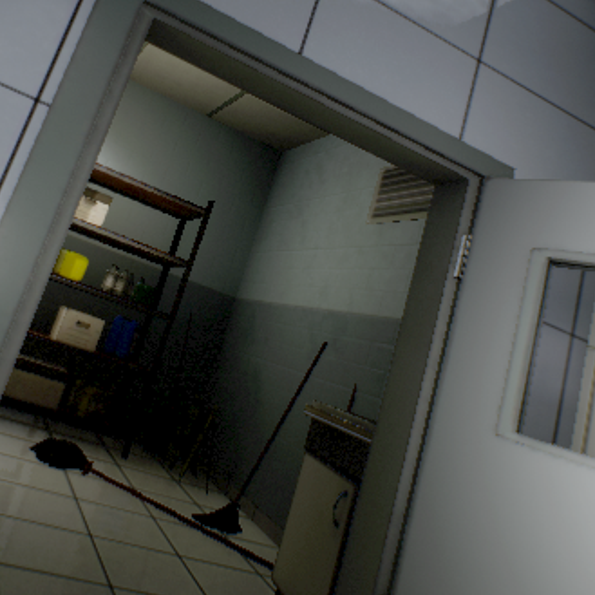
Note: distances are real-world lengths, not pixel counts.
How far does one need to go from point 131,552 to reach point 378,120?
2.41 meters

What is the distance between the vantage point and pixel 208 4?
1925 mm

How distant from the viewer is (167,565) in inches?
122

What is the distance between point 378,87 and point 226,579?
2557 mm

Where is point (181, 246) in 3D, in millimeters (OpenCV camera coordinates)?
(-1192, -535, 5786)

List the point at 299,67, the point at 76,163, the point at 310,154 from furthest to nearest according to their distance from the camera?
the point at 310,154 > the point at 299,67 > the point at 76,163

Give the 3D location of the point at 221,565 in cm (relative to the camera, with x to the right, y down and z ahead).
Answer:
(-45, 141, 343)

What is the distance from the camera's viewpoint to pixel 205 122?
5833 mm

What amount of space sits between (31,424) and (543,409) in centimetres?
382

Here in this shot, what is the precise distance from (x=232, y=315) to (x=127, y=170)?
1826 millimetres

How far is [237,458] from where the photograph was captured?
5.07m

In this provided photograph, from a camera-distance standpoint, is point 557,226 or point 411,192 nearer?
point 557,226

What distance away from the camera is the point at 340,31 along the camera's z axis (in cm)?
221

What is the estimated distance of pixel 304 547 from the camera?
2985 millimetres

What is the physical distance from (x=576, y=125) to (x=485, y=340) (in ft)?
4.17

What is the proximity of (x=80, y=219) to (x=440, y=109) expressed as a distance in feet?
10.5

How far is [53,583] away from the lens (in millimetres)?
2431

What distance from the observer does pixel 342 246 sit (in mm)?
4702

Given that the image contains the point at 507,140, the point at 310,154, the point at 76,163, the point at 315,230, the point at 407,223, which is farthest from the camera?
the point at 310,154

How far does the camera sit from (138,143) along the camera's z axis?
549 centimetres

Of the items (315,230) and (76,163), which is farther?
(315,230)

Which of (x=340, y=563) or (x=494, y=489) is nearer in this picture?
(x=494, y=489)

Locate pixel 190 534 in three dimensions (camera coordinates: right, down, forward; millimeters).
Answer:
(-673, 1375, 3718)
